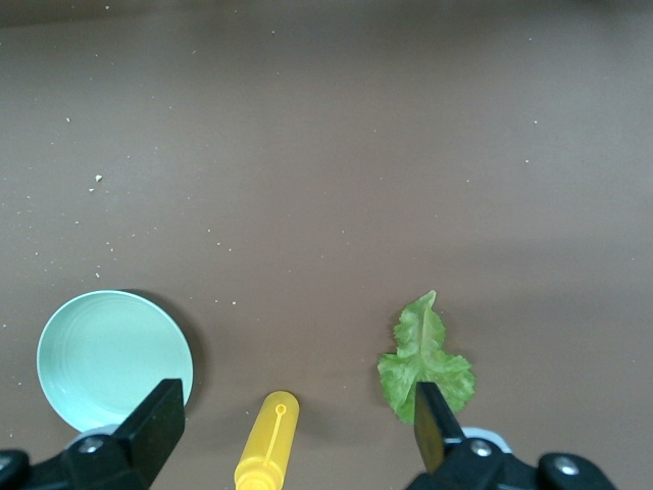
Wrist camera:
From this vantage point, how far off is the yellow squeeze bottle located at (261,467)?
1: 369mm 2: 635mm
1: 369mm
Shift the hand to face the yellow squeeze bottle located at (261,467): how much over and up or down?
1: right by 51mm, then down by 170mm 2: left by 51mm, then up by 170mm 3: left by 51mm, then down by 170mm 4: right by 51mm, then up by 170mm
3: left by 51mm, then down by 170mm
Say whether the arm needs to shift left or right to align with the green lettuce leaf located at (420,359).
1: left 2: right
2: right
The mint-green plate located at (109,344) sideways from the fingers: how far?
1: right by 268mm 2: left by 268mm
2: left by 268mm
Please estimate how far the green lettuce leaf located at (420,359) lies ahead of the gripper tips along its pointing axis.
1: 1284mm 2: 308mm 3: 629mm 4: 2619mm
2: 308mm
depth of the mint-green plate located at (109,344)
1: 2137mm 2: 1037mm 3: 503mm 4: 244mm
3: 503mm
